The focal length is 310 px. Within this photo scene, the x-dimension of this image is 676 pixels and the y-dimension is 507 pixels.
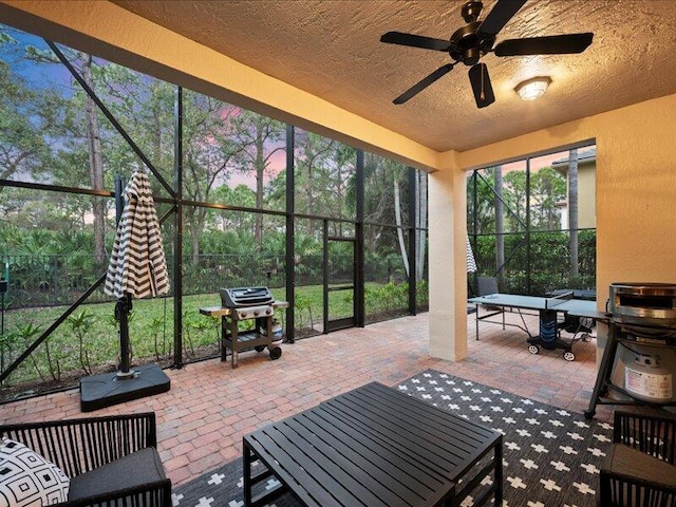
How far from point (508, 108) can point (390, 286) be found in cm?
470

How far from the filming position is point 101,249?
370cm

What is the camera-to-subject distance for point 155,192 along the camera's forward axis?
401cm

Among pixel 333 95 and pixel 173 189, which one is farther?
pixel 173 189

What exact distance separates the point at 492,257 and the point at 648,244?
6482 millimetres

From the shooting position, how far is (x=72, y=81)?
3.46 meters

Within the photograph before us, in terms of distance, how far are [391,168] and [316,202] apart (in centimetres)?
242

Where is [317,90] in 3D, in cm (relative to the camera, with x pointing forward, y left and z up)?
(278, 19, 147)

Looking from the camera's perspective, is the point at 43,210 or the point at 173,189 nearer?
the point at 43,210

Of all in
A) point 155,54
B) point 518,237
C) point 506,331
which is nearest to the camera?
point 155,54

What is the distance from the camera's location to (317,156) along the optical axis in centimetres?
594

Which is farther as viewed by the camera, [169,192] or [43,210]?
[169,192]

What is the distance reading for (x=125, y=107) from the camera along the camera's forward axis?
3.83 meters

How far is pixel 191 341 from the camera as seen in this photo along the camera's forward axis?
14.6 feet

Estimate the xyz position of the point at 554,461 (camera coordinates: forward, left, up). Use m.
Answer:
(2.25, -1.57, -1.51)

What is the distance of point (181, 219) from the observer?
13.6ft

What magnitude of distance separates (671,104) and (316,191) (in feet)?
15.1

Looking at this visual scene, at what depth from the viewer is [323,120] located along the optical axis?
2957mm

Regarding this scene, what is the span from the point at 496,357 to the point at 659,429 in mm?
2923

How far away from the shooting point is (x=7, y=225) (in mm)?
3119

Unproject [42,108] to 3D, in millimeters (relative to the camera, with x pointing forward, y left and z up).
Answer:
(3314, 3165, 1557)

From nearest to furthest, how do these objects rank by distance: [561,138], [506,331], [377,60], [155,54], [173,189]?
1. [155,54]
2. [377,60]
3. [561,138]
4. [173,189]
5. [506,331]

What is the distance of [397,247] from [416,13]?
18.8 feet
